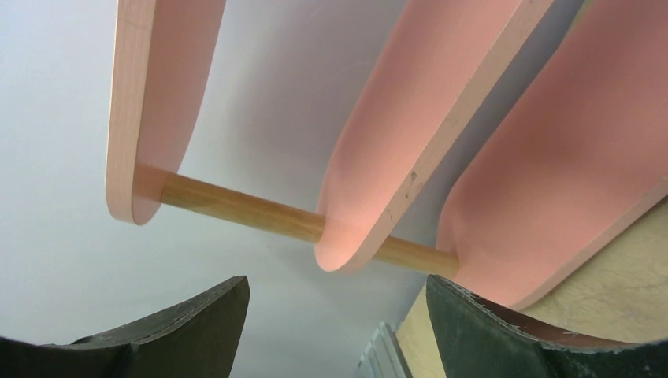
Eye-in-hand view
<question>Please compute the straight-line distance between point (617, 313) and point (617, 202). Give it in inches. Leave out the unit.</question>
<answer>3.3</answer>
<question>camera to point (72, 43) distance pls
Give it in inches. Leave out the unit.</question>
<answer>13.2</answer>
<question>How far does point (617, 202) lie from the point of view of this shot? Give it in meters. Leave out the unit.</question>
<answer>0.252</answer>
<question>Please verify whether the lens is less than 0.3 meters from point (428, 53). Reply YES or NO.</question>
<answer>YES</answer>
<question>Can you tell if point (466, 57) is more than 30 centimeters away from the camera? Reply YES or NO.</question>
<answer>NO</answer>
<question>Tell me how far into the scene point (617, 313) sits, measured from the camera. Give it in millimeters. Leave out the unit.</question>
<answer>255</answer>
